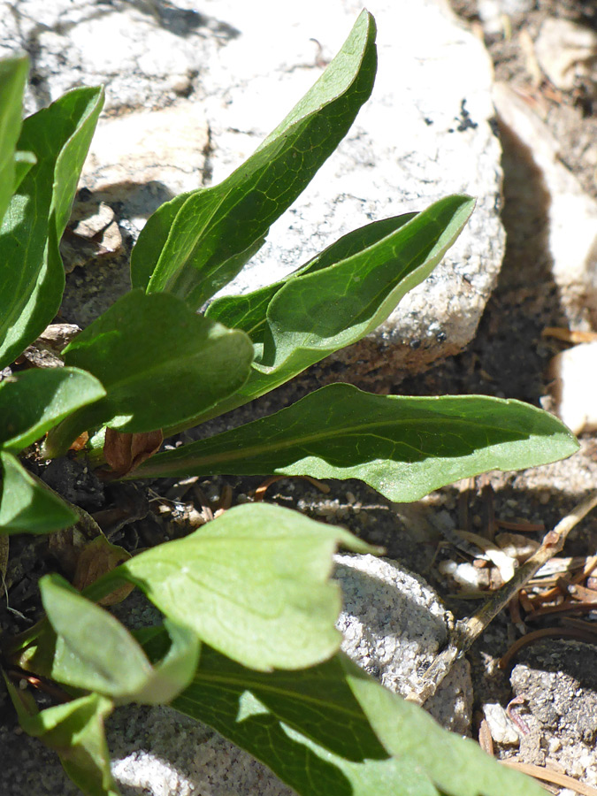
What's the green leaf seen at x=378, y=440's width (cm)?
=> 1.7 centimetres
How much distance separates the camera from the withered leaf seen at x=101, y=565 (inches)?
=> 6.8 inches
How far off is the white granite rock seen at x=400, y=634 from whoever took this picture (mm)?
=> 186 millimetres
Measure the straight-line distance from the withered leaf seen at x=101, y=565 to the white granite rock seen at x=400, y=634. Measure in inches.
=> 2.1 inches
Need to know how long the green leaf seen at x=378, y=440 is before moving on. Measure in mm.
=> 72 millimetres
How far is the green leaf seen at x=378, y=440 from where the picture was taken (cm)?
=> 18.3 centimetres
